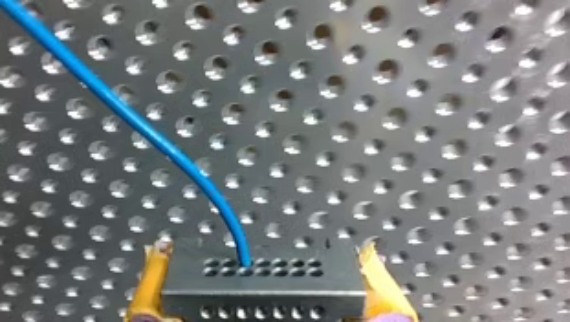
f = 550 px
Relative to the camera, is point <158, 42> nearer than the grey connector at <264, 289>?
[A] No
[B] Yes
A

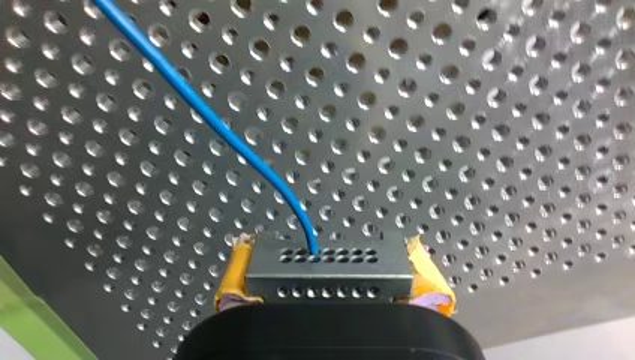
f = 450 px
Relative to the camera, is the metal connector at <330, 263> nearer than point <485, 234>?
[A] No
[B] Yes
B

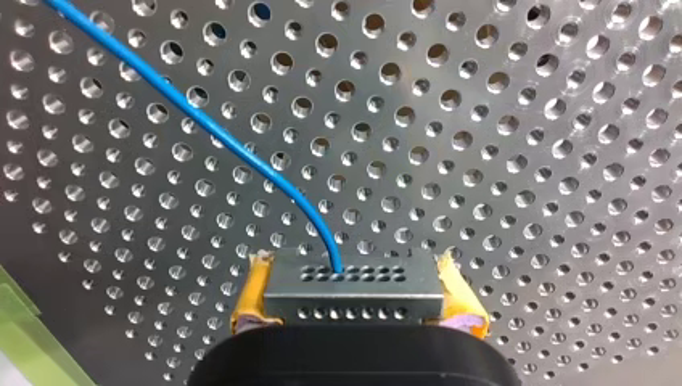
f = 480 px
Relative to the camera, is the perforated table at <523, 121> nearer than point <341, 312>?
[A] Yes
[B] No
B

